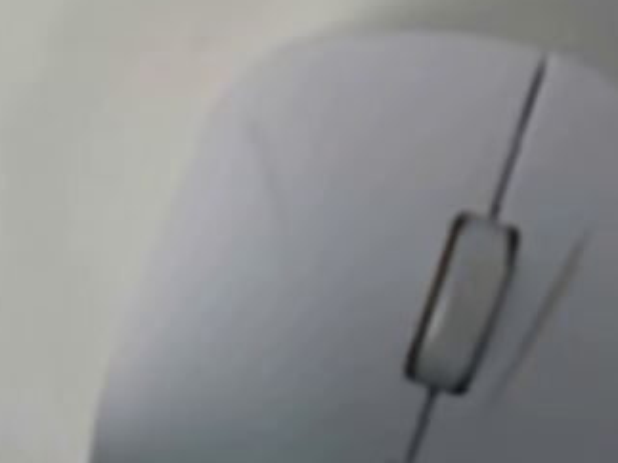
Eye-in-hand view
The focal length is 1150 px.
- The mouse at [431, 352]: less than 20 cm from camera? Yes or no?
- Yes.
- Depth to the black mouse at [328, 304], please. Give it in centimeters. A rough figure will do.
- Black mouse not found.
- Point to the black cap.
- No black cap in view.
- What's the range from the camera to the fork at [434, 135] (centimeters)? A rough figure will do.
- Not in view.
